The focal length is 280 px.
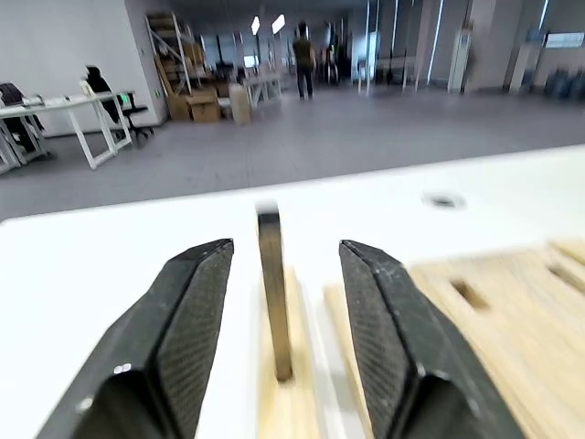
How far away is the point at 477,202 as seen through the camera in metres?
0.394

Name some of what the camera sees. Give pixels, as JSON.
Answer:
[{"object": "dark crossbar", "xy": [271, 293]}]

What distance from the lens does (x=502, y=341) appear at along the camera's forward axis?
18.4 cm

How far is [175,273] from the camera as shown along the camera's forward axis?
2.75 inches

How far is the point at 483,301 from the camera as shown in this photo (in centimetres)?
21.4

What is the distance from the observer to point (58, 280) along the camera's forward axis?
31.4 cm

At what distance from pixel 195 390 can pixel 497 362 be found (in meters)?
0.190

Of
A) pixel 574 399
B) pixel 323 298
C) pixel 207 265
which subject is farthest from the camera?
pixel 323 298

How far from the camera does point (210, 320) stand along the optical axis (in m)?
0.077

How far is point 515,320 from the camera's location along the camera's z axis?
0.647 ft

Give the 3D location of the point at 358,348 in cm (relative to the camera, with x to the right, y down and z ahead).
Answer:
(1.9, 3.3, 7.8)

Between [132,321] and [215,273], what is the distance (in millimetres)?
28

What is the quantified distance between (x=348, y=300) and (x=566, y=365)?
0.579ft

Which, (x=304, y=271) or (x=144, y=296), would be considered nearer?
(x=144, y=296)

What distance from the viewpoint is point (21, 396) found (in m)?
0.202

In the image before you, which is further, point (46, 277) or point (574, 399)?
point (46, 277)

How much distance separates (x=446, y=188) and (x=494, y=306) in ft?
0.898

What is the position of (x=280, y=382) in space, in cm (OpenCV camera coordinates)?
(-0.8, 9.2, 17.2)
